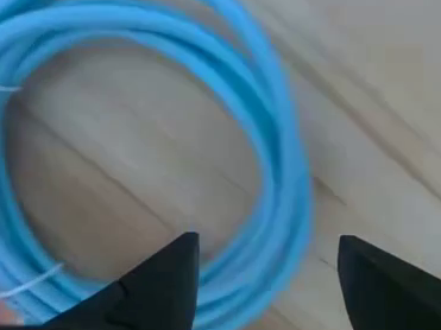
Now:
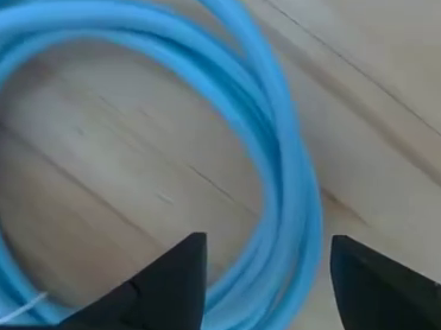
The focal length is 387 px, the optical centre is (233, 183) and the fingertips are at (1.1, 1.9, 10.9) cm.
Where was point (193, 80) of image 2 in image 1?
[202, 76]
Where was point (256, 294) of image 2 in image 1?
[251, 268]
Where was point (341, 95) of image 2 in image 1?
[331, 94]
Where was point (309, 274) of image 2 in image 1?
[300, 249]
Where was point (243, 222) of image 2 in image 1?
[242, 202]
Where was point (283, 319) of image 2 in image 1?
[275, 287]
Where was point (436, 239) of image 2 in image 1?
[407, 222]
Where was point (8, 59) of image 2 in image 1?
[37, 54]
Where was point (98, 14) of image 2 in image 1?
[117, 17]
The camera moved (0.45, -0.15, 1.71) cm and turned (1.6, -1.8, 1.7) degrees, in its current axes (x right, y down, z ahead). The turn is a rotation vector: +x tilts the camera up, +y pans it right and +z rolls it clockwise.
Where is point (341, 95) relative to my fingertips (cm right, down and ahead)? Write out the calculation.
In image 1: (331, 94)
Lens distortion: small
Corrected for the turn = (331, 94) rotated by (-1.6, 1.8, -1.7) degrees = (341, 102)
Shift in y = 102 - 95 = 7 px, too small to triangulate
Depth by eye ≈ 11.8 cm
Right of the camera = (x - centre x) × depth / focal length = (341 - 233) × 11.8 / 387 = 3.3 cm
Down from the camera = (y - centre y) × depth / focal length = (95 - 183) × 11.8 / 387 = -2.7 cm
From the fingertips = (right, down, depth) - fingertips = (3.3, -2.7, 11.8) - (1.1, 1.9, 10.9) = (2.2, -4.6, 0.9) cm
Would the fingertips close on that exact spot? no
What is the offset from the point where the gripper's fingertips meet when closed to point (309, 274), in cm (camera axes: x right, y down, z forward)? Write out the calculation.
In image 1: (300, 249)
Lens distortion: small
Corrected for the turn = (300, 249) rotated by (-1.6, 1.8, -1.7) degrees = (315, 258)
Shift in y = 258 - 274 = -16 px
Pixels from centre = 258 - 183 = 75 px
Depth = (focal length × move down - pixels from centre × move ahead) / shift = (387 × (-0.15) - 75 × 1.71) / (-16) = (-58.05 - 128.25) / (-16) = -186.3 / (-16) = 11.6 cm
Right of the camera = (x - centre x) × depth / focal length = (309 - 233) × 11.6 / 387 = 2.3 cm
Down from the camera = (y - centre y) × depth / focal length = (274 - 183) × 11.6 / 387 = 2.7 cm
From the fingertips = (right, down, depth) - fingertips = (2.3, 2.7, 11.6) - (1.1, 1.9, 10.9) = (1.2, 0.8, 0.7) cm
Would the fingertips close on that exact spot? maybe
